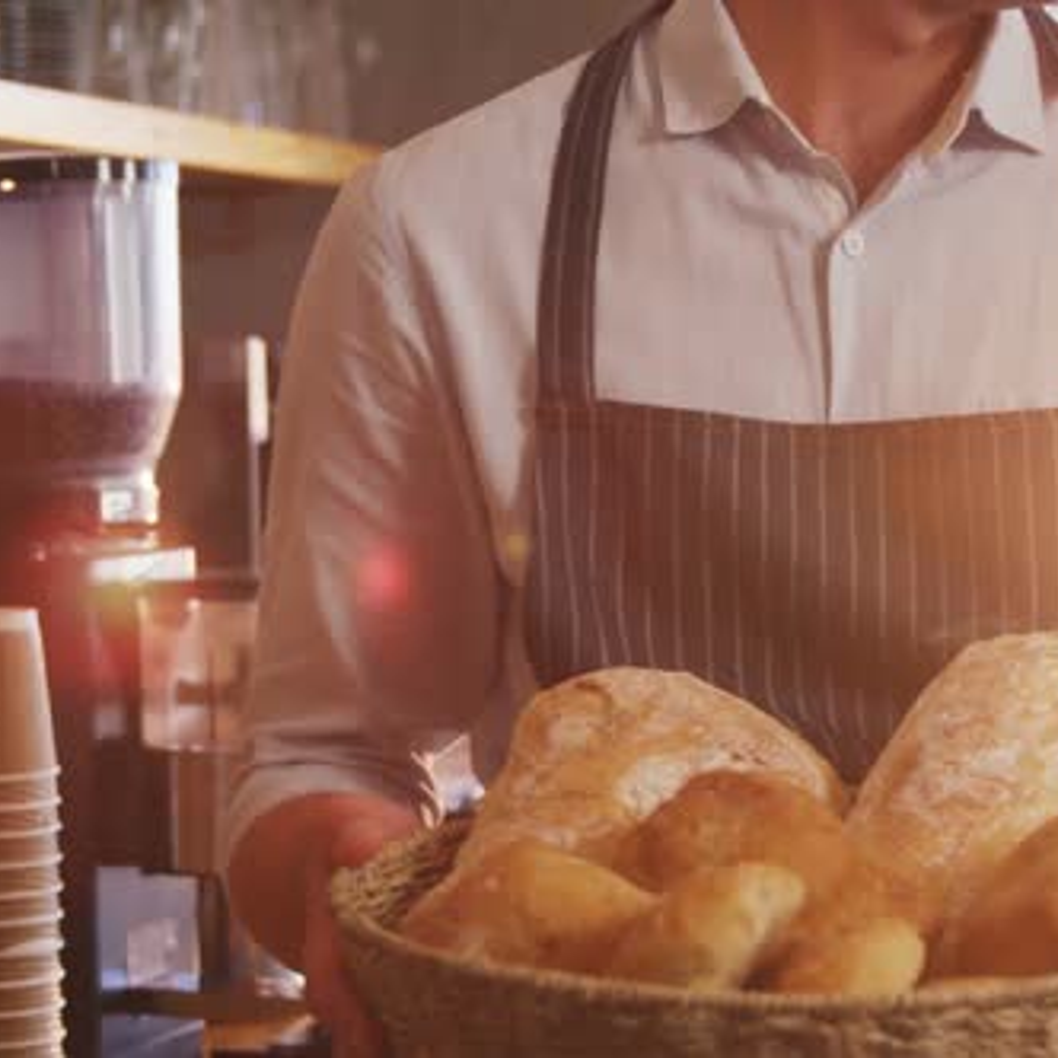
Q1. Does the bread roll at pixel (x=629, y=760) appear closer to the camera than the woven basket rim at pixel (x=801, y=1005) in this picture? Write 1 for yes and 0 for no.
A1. 0

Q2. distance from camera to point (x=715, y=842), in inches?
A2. 57.5 in.

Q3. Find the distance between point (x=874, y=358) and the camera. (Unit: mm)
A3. 1956 mm.

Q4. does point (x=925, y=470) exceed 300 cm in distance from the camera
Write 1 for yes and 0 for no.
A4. 0

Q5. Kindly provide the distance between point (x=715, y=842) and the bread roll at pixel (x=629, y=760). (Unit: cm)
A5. 13.5 cm.

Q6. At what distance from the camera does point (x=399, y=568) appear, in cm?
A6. 193.6 cm.

